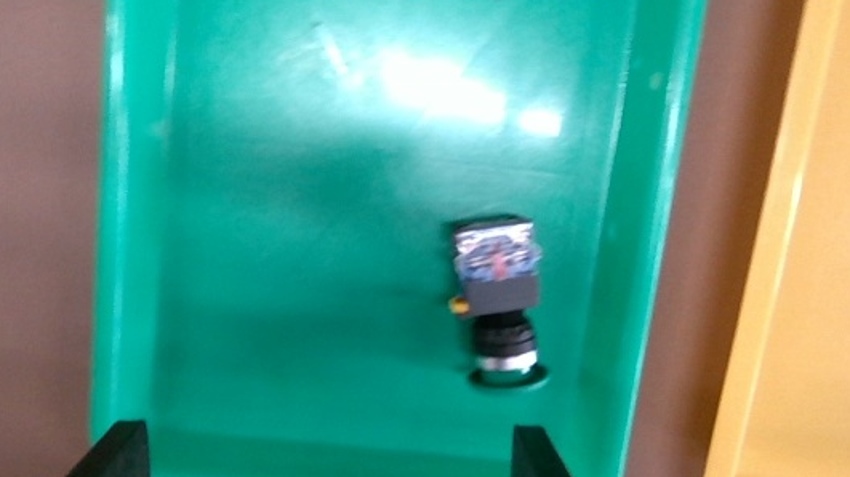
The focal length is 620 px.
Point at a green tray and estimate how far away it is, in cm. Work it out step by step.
Location: (180, 148)
Opposite edges: (102, 155), (674, 178)
Span in pixels = √((674 - 102)² + (178 - 155)²) = 572 px
Physical span ≈ 25.1 cm
Depth = focal length × physical span / span in pixels = 620 × 25.1 / 572 = 27.2 cm
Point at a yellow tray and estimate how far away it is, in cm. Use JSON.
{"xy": [805, 309], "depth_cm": 30.4}
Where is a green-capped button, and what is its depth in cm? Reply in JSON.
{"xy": [498, 293], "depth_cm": 27.4}
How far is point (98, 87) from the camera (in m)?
0.287
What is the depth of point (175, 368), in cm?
30.7
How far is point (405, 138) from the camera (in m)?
0.292
